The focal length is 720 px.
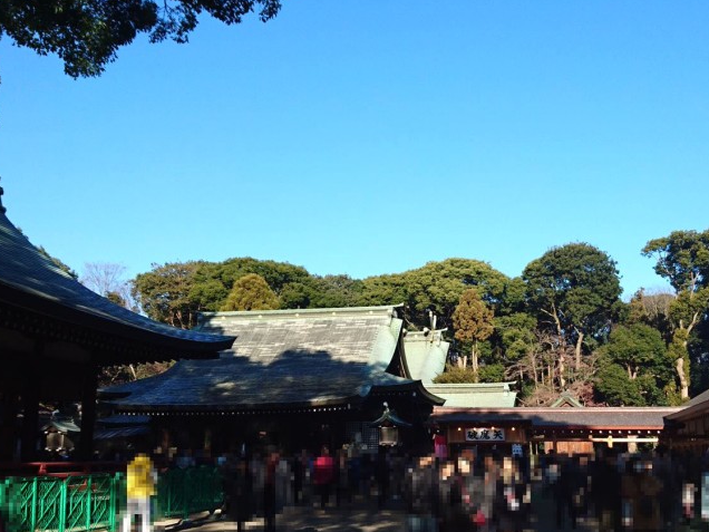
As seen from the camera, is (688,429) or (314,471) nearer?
(314,471)

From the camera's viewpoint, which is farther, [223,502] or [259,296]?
[259,296]

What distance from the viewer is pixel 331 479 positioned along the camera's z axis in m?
18.0

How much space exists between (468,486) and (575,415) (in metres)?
27.3

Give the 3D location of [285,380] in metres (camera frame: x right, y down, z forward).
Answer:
(-2.14, 3.68, 23.05)

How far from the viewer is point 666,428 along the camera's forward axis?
95.7 ft

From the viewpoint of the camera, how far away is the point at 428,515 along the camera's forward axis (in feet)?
26.3

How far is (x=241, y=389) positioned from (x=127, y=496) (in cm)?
1163

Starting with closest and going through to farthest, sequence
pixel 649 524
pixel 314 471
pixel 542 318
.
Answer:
pixel 649 524 < pixel 314 471 < pixel 542 318

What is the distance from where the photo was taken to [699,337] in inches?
1976

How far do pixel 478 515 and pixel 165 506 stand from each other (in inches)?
296

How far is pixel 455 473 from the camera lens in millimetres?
8232

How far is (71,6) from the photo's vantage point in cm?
1386

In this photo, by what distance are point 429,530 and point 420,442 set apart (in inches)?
804

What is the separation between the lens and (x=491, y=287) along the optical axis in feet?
186

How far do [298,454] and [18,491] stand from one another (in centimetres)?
1100

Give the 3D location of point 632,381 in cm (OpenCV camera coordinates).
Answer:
(1828, 762, 4534)

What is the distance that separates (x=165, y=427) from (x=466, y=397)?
2102 cm

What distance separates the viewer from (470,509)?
7999 mm

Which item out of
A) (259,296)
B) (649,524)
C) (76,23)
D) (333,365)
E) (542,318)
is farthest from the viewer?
(542,318)

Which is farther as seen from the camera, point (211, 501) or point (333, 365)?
point (333, 365)

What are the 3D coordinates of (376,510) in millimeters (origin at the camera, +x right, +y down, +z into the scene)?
(511, 5656, 16384)

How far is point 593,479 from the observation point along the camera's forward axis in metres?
10.5
